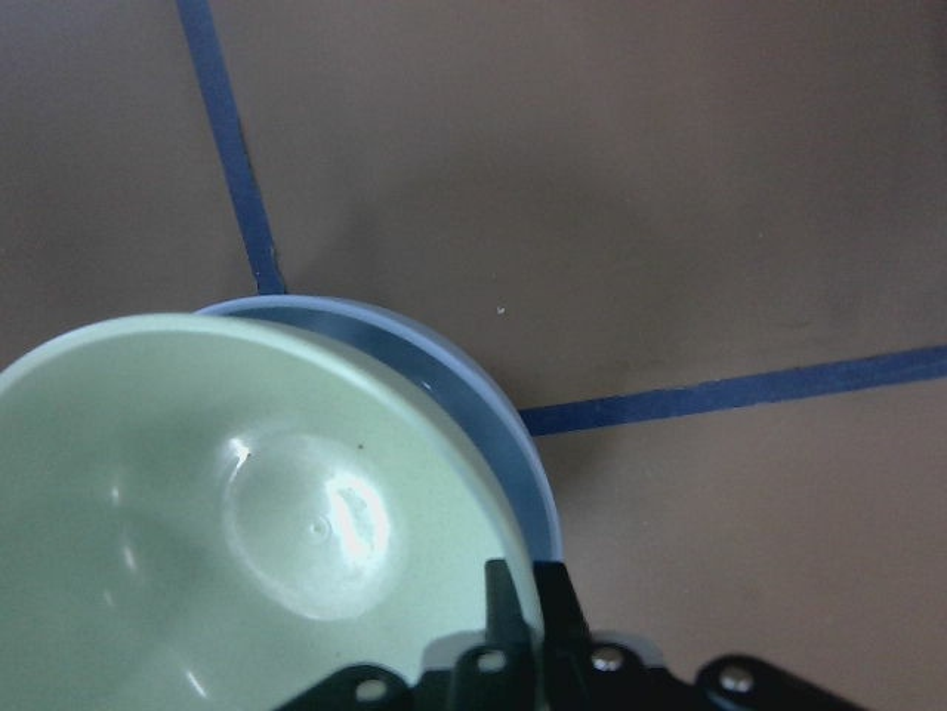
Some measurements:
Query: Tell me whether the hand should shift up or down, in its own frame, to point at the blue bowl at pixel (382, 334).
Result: up
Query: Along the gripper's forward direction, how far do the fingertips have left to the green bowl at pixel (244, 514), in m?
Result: 0.040 m
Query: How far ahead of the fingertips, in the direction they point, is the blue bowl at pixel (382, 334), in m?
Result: 0.057 m
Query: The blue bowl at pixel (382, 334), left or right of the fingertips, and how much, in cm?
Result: 4.1 cm to the left
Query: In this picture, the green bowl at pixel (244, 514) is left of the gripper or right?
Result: left
